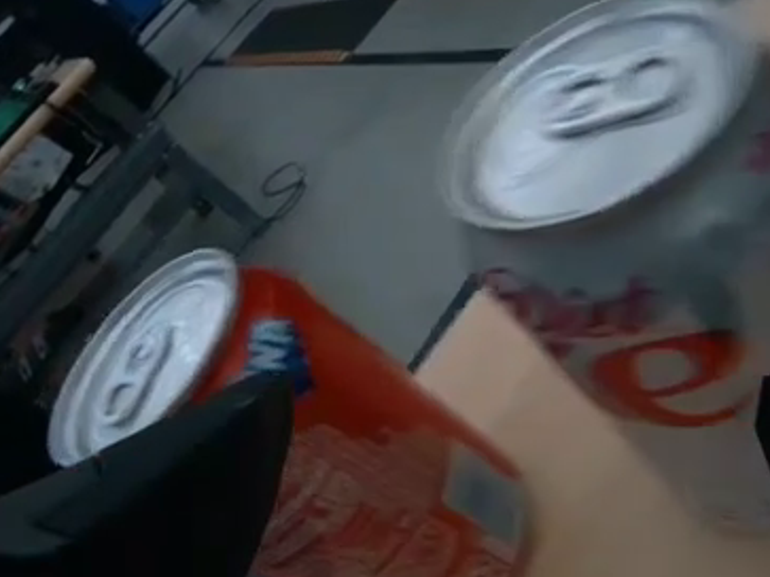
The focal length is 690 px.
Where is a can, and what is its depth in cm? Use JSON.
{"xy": [395, 539], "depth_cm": 16.3}
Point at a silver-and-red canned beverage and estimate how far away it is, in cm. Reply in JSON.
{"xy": [631, 166], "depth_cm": 9.8}
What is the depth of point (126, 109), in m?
2.322
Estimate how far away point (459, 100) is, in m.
2.209
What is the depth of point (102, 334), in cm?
15.7
